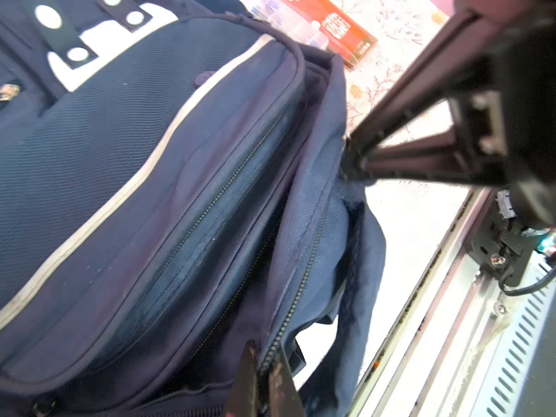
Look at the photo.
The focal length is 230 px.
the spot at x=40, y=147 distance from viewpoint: 4.8 in
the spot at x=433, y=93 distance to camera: 3.9 in
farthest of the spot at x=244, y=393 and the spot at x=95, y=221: the spot at x=95, y=221
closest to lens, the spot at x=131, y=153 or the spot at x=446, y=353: the spot at x=131, y=153
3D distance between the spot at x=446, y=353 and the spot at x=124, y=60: 14.6 in
